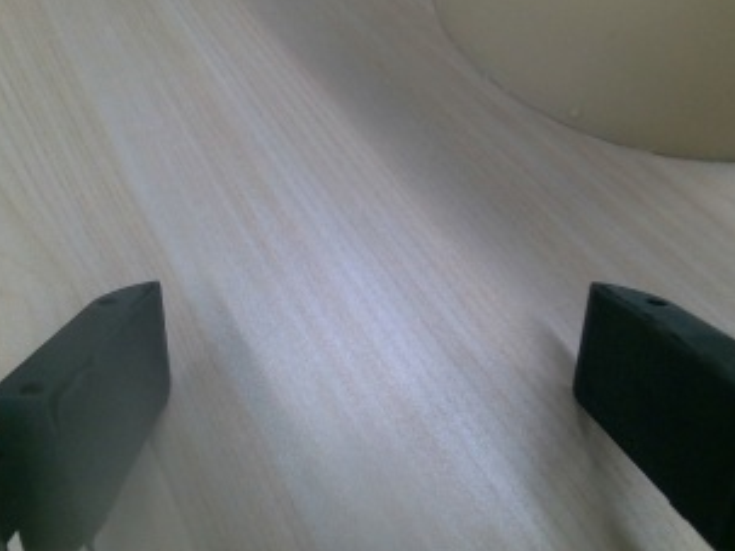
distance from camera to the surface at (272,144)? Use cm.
Maybe 13.2cm.
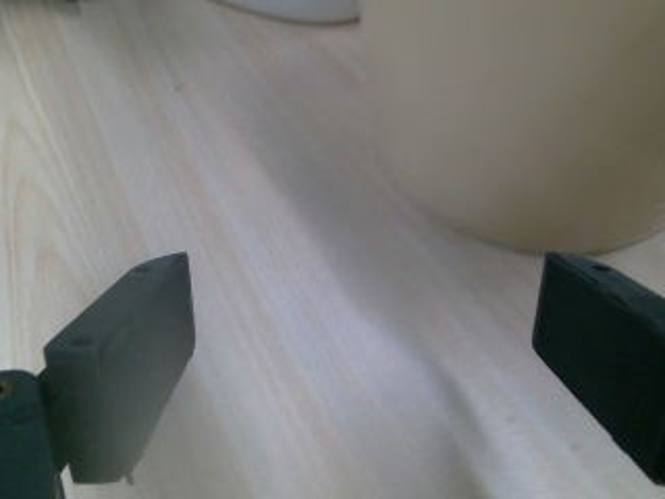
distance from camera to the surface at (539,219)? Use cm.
Maybe 14.7cm.
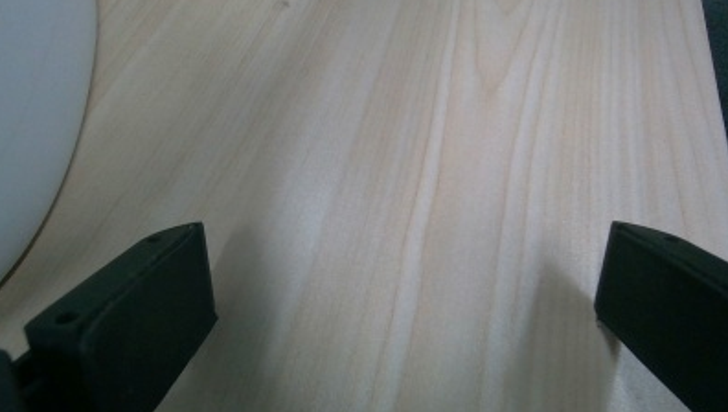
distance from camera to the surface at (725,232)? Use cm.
Maybe 10.7cm.
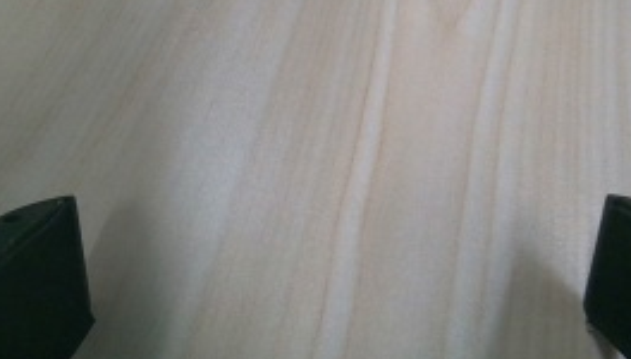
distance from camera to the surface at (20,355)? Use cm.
Maybe 6.7cm.
